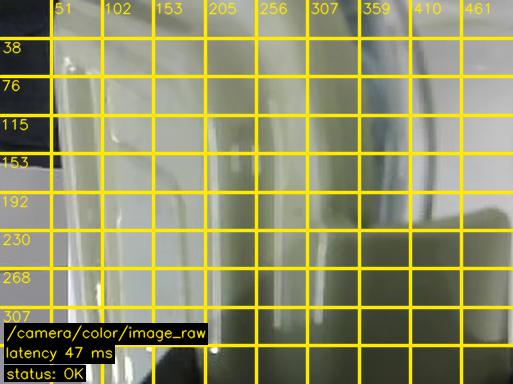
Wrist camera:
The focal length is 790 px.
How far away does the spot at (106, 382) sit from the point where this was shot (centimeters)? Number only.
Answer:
15.5
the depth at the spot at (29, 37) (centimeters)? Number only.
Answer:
33.3
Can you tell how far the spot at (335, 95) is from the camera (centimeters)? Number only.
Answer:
8.2
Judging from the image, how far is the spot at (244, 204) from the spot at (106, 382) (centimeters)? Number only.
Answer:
7.8
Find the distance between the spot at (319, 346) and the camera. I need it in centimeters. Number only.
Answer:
8.6
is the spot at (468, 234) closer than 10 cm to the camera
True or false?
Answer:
true
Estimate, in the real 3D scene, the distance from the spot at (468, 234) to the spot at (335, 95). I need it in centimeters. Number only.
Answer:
2.1
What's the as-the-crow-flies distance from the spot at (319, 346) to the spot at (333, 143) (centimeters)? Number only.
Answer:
2.2
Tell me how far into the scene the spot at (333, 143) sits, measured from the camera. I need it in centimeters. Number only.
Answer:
8.2
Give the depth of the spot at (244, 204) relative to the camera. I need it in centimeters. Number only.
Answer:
9.1
